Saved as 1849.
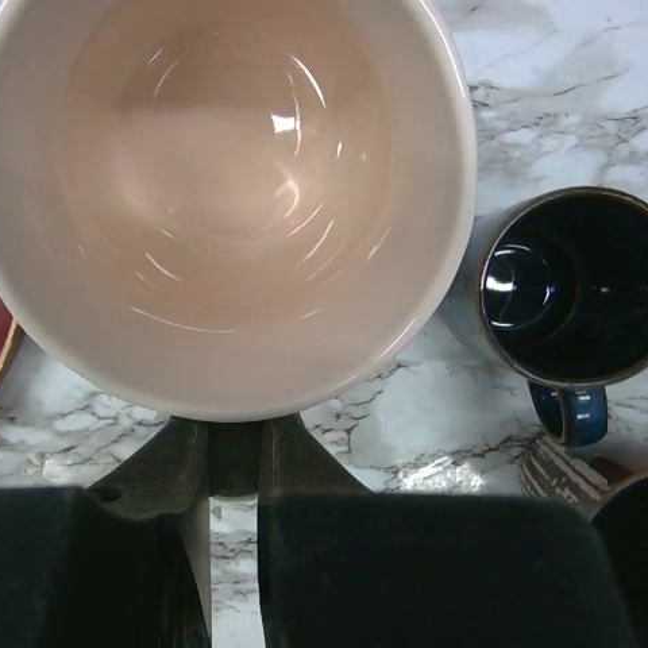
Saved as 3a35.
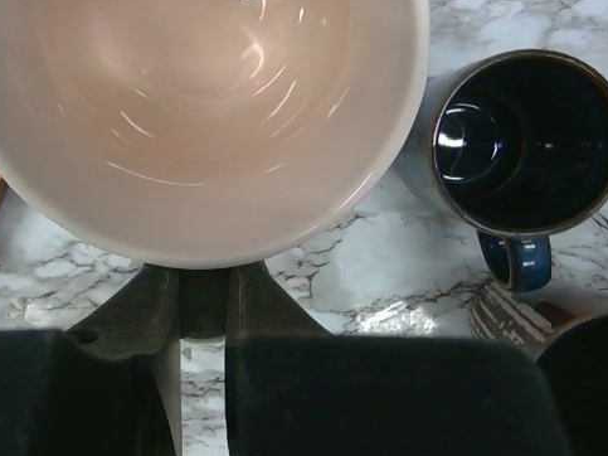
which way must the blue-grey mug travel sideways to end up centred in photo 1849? left
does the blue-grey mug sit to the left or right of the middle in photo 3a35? right
